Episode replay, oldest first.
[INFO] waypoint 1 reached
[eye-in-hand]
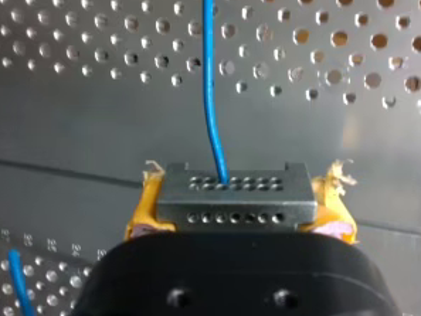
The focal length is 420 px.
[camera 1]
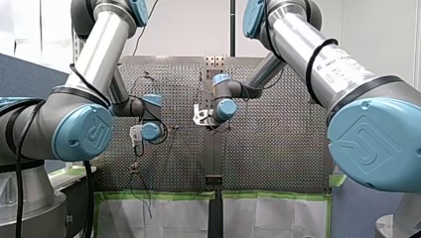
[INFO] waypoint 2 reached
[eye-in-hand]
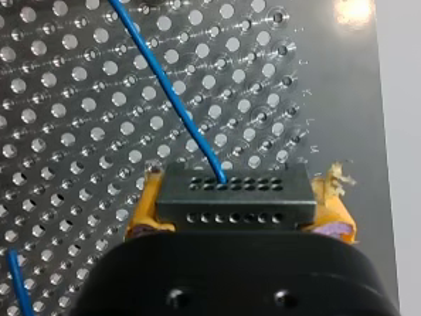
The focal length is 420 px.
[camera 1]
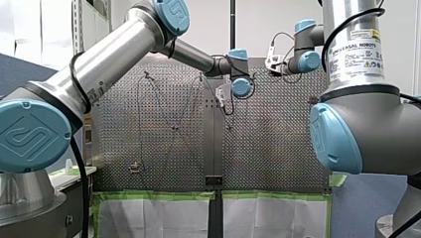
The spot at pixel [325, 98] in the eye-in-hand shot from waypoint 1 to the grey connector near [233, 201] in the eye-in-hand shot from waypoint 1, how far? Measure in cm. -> 13.8cm
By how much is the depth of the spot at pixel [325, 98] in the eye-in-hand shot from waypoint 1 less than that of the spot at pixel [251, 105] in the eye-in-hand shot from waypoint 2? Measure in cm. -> 5.7cm
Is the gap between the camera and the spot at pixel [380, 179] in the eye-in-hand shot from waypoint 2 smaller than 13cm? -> no
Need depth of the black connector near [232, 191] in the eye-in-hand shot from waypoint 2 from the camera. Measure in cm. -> 11.9cm
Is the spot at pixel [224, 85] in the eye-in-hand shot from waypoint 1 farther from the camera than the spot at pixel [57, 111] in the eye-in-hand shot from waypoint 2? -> no
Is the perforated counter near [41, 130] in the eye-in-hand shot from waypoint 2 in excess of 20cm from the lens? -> yes
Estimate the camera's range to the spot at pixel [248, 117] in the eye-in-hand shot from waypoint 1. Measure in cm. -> 24.5cm
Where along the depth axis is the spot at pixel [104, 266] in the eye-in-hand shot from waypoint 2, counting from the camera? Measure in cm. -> 8.2cm
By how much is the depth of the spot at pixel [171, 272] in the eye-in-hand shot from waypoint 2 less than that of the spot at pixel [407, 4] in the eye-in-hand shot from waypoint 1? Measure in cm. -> 13.0cm
